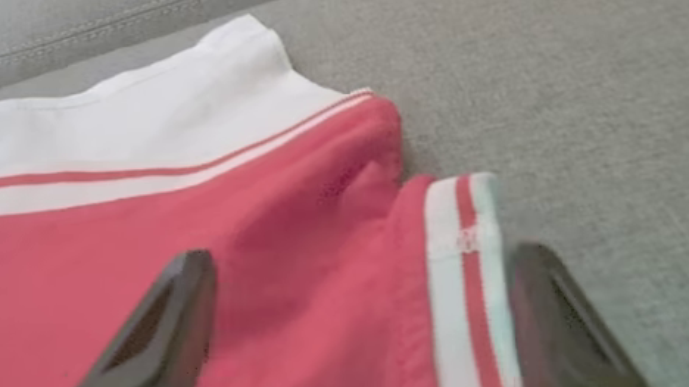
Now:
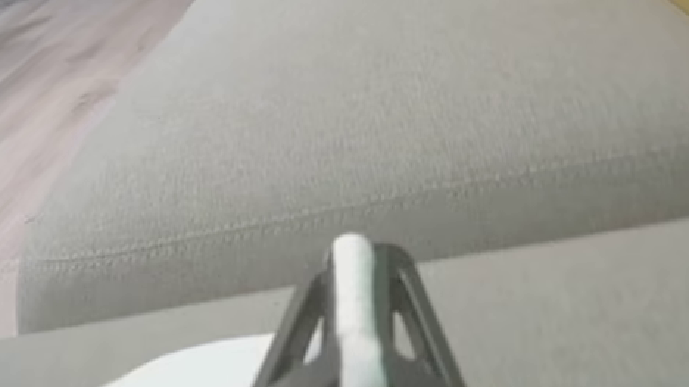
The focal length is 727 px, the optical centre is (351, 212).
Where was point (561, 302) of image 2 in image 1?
out of view
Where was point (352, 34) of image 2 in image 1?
out of view
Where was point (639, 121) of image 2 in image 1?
out of view
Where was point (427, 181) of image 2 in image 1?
out of view
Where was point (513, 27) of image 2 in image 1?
out of view
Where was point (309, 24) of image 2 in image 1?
out of view
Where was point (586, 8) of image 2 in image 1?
out of view
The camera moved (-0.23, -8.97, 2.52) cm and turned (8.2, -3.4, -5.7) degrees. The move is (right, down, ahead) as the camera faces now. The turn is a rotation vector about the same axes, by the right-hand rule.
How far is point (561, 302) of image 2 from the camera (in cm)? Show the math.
In image 1: out of view, so can't triangulate
Depth ≈ 27.6 cm
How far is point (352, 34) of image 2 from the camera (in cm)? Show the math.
In image 1: out of view, so can't triangulate
Depth ≈ 64.1 cm
